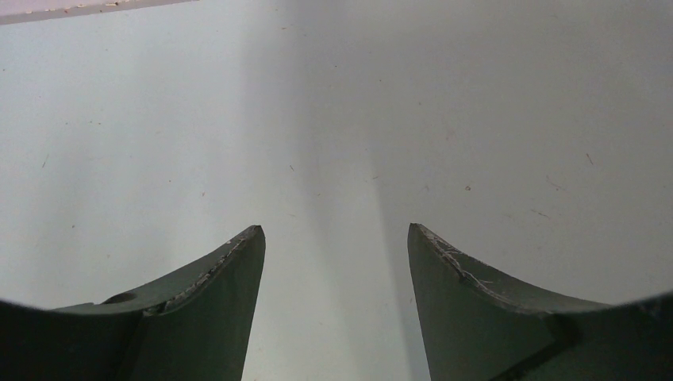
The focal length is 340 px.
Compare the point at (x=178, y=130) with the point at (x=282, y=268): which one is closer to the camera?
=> The point at (x=282, y=268)
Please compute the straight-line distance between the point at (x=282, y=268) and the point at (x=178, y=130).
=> About 0.160 m
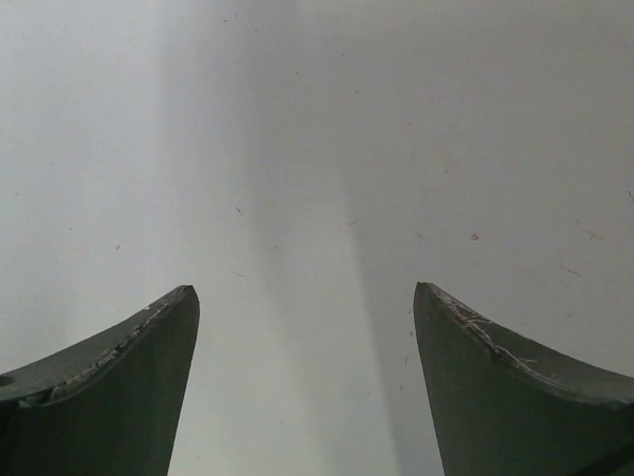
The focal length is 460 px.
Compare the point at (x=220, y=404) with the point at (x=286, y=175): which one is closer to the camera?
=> The point at (x=220, y=404)
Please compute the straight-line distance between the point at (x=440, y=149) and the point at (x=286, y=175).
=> About 0.102 m
